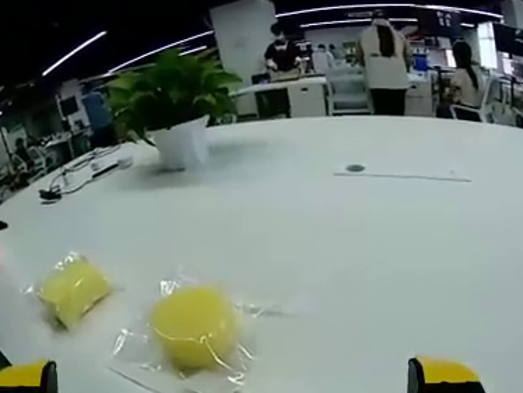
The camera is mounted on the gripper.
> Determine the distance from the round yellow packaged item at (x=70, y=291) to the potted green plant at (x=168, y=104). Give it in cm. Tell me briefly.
Just about 52.4 cm.
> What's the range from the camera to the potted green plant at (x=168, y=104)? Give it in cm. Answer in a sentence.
That's 67.0 cm.
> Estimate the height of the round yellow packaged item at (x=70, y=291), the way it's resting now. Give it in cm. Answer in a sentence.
Its top is 4.1 cm up.
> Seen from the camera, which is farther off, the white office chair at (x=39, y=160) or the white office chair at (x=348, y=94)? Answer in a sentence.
The white office chair at (x=39, y=160) is the more distant one.
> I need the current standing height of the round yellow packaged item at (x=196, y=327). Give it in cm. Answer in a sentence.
Its top is 4.1 cm up.
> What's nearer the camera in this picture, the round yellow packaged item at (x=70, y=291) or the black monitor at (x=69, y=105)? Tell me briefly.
The round yellow packaged item, I think.
